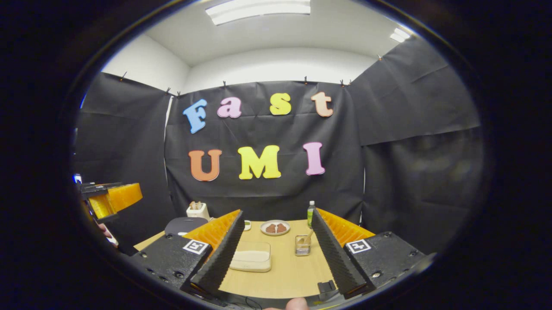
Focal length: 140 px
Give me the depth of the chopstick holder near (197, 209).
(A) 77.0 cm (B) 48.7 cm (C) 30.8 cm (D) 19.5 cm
A

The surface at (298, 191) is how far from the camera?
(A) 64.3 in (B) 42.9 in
B

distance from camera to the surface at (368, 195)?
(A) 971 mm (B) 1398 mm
A

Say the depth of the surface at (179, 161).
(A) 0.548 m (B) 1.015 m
B

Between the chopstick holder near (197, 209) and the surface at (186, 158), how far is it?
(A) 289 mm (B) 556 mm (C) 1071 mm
B

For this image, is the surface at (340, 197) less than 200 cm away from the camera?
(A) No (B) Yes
B

